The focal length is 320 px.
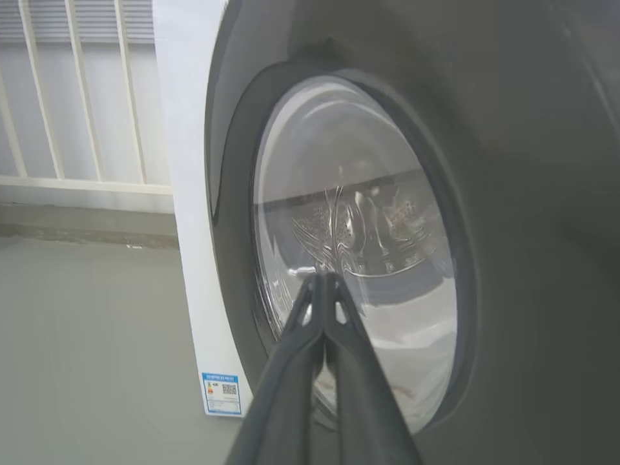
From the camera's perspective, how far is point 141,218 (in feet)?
3.984

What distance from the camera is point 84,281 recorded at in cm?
99.7

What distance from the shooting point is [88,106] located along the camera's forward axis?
1.020m

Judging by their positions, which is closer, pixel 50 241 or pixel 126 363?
pixel 126 363

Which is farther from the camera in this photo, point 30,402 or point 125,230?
point 125,230

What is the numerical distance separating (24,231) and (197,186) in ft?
3.690

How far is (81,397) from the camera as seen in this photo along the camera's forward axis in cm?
65.5

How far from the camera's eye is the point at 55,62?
3.199 ft

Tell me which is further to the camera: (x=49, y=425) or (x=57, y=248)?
(x=57, y=248)

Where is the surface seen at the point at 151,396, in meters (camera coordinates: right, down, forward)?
(-0.318, 0.330, 0.667)

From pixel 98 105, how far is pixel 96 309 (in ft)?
2.082

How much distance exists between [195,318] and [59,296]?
0.668 m

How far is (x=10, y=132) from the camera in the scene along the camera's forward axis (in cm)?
104.6

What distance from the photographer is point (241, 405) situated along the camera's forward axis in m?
0.581

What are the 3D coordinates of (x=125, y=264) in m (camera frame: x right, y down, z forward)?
(-0.605, 0.106, 1.093)

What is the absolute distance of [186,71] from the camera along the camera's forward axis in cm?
38.3

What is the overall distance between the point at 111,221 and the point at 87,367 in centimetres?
60.0

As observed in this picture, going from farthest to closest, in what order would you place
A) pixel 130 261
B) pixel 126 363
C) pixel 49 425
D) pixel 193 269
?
pixel 130 261 → pixel 126 363 → pixel 49 425 → pixel 193 269

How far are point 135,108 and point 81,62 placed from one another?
0.186 meters

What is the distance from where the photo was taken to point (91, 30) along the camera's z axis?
920 millimetres

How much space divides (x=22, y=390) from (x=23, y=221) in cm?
74.7

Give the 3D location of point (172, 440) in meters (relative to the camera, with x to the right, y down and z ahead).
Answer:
(-0.245, 0.370, 0.586)

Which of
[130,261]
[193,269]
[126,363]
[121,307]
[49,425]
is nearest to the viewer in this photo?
[193,269]
